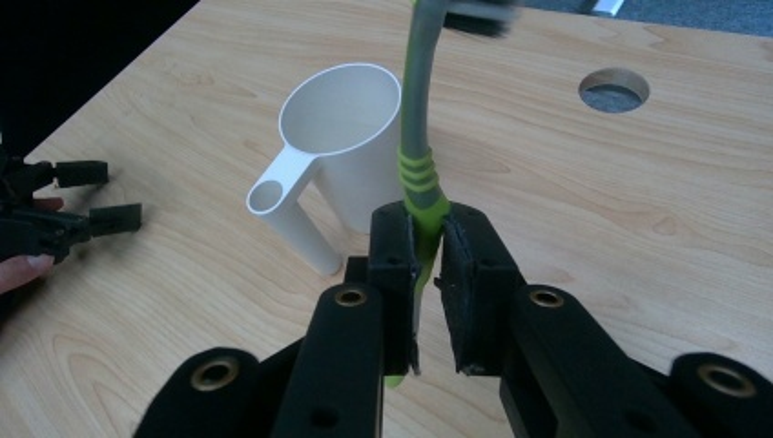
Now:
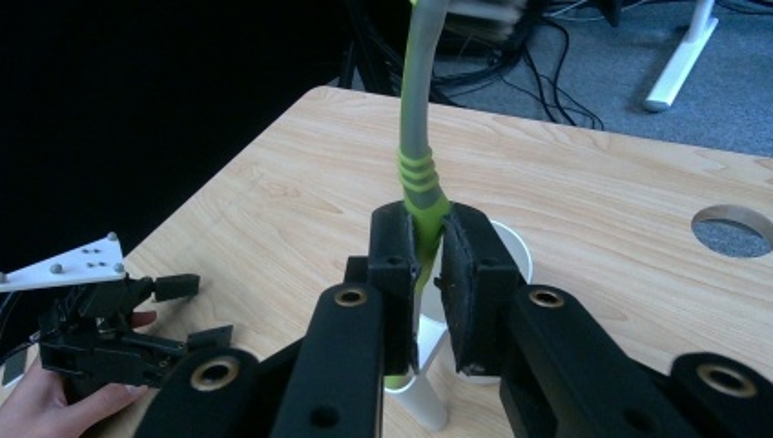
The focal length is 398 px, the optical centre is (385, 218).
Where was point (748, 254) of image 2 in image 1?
[621, 109]
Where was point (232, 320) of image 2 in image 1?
[142, 201]
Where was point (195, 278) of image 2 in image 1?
[102, 165]
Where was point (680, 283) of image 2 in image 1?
[560, 138]
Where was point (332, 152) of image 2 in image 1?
[248, 39]
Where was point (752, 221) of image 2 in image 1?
[631, 83]
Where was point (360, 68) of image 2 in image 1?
out of view
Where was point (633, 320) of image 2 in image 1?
[515, 171]
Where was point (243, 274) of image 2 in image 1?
[154, 160]
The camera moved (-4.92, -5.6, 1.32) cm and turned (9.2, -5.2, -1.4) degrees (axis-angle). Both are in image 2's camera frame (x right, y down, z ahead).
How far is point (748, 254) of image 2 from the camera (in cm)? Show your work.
Same point in image 1: (621, 109)
Lens distortion: small
With the camera's turn undone = (621, 109) rotated by (-9.2, 5.2, 1.4) degrees = (666, 177)
Shift in x = 666 - 748 = -82 px
Pixels from centre = 666 - 385 = 281 px
Depth = (focal length * move right - pixels from centre * move ahead) / shift = (398 * (-4.92) - 281 * 1.32) / (-82) = (-1958.16 - 370.92) / (-82) = -2329.08 / (-82) = 28.4 cm
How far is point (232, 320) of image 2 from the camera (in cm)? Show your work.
Same point in image 1: (142, 201)
Lens distortion: small
With the camera's turn undone = (142, 201) rotated by (-9.2, 5.2, 1.4) degrees = (188, 259)
Shift in y = 259 - 320 = -61 px
Pixels from centre = 259 - 218 = 41 px
Depth = (focal length * move down - pixels from centre * move ahead) / shift = (398 * (-5.6) - 41 * 1.32) / (-61) = (-2228.8 - 54.12) / (-61) = -2282.92 / (-61) = 37.4 cm
